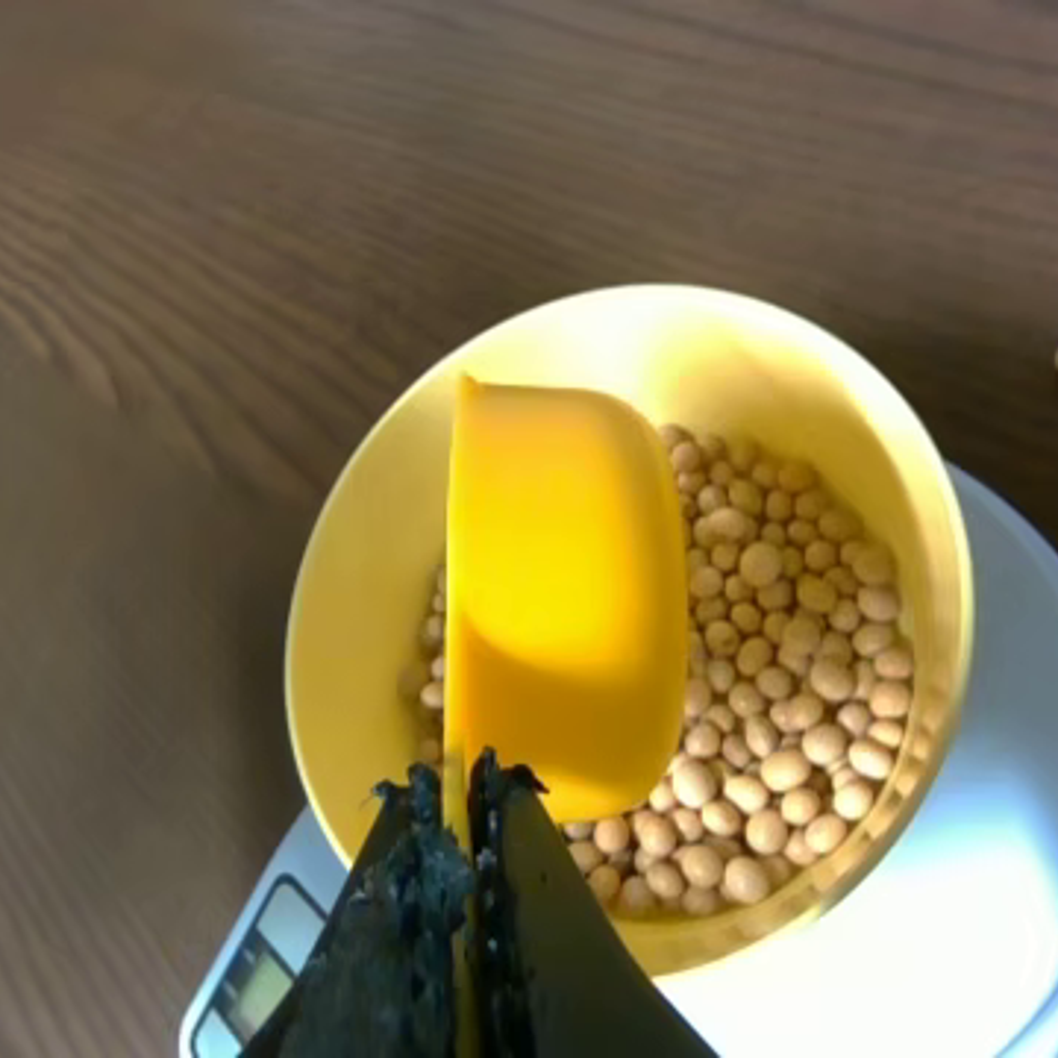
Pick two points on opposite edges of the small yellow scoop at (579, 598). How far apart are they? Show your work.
True size: about 2.9 cm
Edge pixels: (449, 597), (684, 600)
Apparent size = sqrt((684 - 449)^2 + (600 - 597)^2) = 235 px
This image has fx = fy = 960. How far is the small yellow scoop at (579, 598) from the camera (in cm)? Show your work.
Depth = focal length * true size / apparent size = 960 * 2.9 / 235 = 11.8 cm
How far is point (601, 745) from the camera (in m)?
0.112
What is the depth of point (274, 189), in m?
0.381
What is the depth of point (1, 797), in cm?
33.6
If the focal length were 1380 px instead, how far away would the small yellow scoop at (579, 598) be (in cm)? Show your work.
Depth = focal length * true size / apparent size = 1380 * 2.9 / 235 = 17.0 cm
